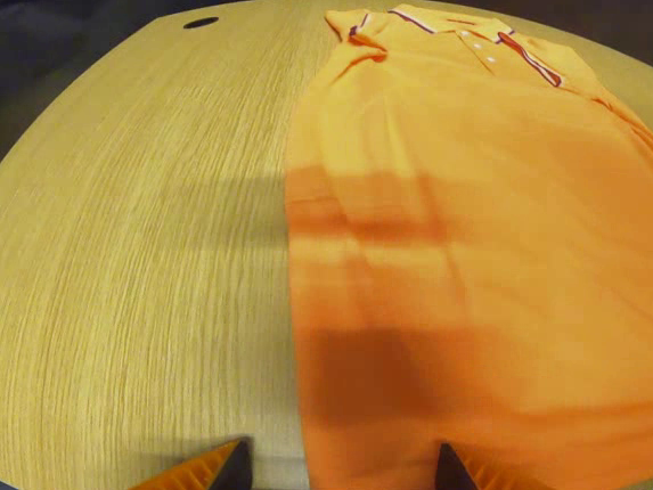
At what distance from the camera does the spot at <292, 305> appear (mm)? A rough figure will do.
That's 172 millimetres.
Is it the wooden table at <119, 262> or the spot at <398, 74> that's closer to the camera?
The wooden table at <119, 262> is nearer the lens.
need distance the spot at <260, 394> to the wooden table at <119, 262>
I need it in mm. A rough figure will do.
Around 123 millimetres.
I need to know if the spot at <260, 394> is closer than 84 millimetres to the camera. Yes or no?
no
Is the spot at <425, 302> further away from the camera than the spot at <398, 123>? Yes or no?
no
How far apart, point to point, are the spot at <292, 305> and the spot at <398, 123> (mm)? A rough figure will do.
My estimate is 169 millimetres.
